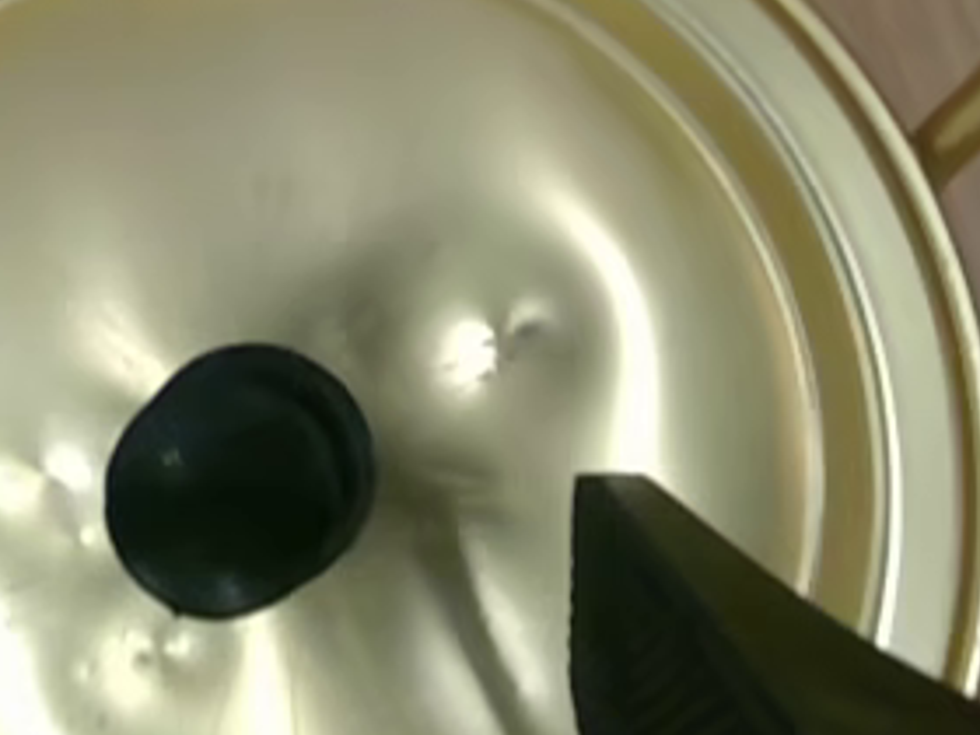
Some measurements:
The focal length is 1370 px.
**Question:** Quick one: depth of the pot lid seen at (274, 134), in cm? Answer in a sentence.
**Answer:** From the viewpoint of this photo, the pot lid seen at (274, 134) is 17.0cm away.

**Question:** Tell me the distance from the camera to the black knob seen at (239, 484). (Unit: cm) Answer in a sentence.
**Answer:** The distance from the camera to the black knob seen at (239, 484) is 13.9cm.

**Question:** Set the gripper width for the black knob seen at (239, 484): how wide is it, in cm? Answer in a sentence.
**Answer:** The real-world width of the black knob seen at (239, 484) is close to 3.0cm.

